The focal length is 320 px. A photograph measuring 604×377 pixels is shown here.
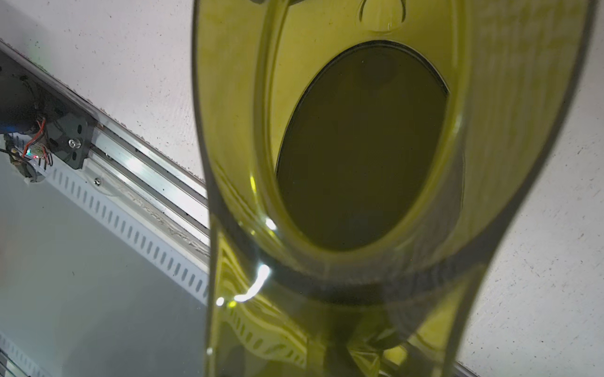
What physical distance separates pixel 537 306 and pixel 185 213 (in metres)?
0.33

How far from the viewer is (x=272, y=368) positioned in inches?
4.74

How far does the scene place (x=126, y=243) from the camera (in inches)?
14.67

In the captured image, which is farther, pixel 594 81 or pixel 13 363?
pixel 13 363

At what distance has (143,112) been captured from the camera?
0.32m

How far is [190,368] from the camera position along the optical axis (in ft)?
1.30

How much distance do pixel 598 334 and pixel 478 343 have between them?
82 millimetres

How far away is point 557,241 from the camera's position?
0.27m

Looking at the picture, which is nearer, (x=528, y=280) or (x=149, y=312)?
(x=528, y=280)

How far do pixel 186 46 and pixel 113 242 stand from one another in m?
0.25

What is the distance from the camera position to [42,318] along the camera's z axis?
1.469 feet

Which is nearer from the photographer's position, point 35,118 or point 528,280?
point 528,280

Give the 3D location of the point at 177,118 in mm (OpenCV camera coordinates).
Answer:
(-131, -69, 314)

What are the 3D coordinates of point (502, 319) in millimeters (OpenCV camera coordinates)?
(165, 101, 294)

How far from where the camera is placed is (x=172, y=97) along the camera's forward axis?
310 millimetres

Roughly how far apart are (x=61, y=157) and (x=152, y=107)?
0.479 feet

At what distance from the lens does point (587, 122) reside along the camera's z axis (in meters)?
0.25
